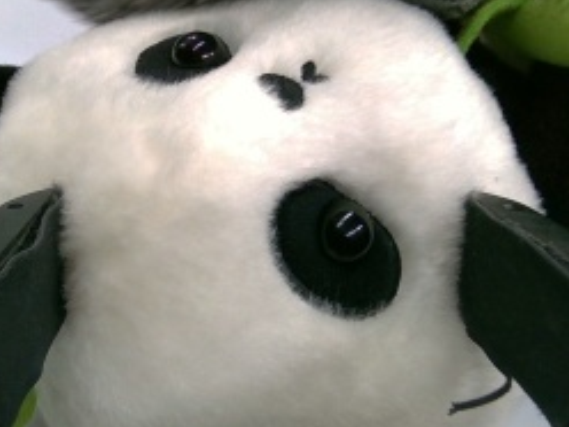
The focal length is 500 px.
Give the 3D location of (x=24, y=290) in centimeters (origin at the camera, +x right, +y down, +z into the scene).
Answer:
(-3.9, 1.2, 7.0)

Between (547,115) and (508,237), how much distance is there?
0.139ft

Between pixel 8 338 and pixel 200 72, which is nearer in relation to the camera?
pixel 8 338

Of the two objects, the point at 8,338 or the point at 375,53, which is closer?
the point at 8,338

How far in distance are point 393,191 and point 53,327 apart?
0.06 m

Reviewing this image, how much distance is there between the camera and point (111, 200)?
0.277ft

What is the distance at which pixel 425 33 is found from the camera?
9.8 centimetres

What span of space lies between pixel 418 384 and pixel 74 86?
0.09 meters

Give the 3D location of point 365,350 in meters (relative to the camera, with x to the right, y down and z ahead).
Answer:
(0.013, 0.023, 0.088)

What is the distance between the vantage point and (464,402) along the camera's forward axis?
0.323 feet

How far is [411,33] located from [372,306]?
0.05 meters

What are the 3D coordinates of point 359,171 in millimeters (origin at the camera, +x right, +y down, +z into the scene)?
(13, -7, 89)

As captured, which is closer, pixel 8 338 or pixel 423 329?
pixel 8 338

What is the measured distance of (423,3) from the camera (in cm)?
12.5

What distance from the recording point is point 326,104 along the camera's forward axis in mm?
89

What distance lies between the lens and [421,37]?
0.317 ft

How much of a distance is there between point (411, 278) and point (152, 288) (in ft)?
0.15

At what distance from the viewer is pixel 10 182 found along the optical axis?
0.09 meters

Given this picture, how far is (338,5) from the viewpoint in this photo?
0.10m

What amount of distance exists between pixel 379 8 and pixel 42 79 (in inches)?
2.73

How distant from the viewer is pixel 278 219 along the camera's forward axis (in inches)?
3.34
